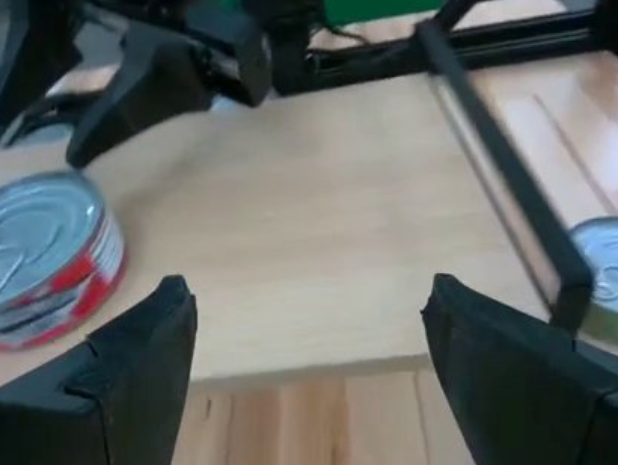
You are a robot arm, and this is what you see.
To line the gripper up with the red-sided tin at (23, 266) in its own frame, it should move 11.0 cm left and 3.2 cm down.
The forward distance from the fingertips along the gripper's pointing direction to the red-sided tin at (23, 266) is 8.6 cm.
